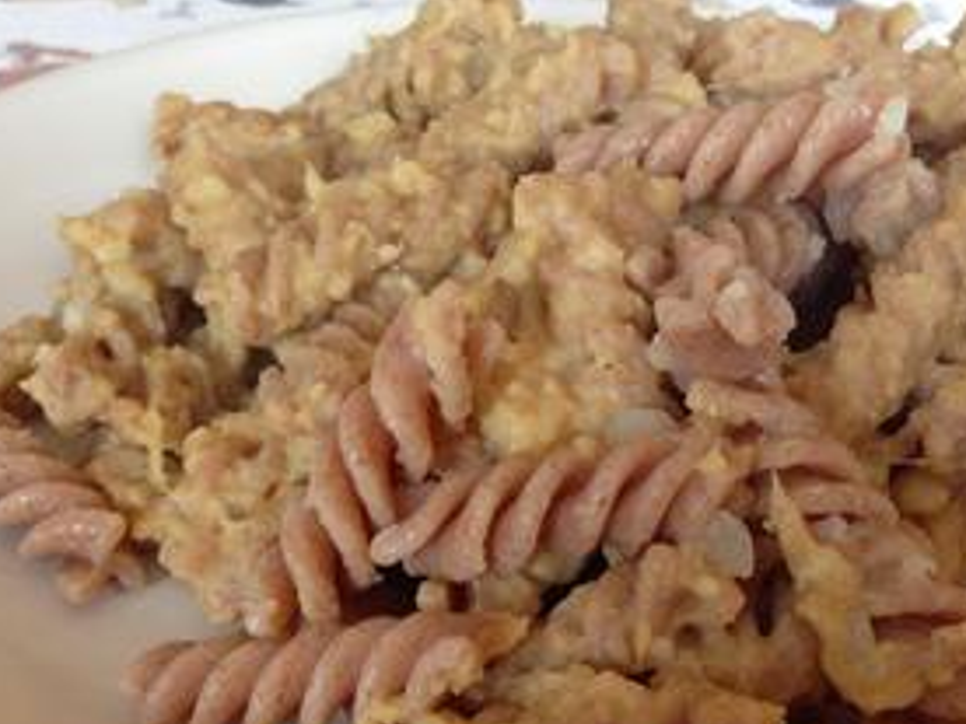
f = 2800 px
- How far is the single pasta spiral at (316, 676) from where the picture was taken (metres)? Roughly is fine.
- 0.32 metres
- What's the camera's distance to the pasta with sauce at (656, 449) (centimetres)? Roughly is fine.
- 33 centimetres
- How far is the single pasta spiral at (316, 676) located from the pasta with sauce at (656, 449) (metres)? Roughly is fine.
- 0.05 metres
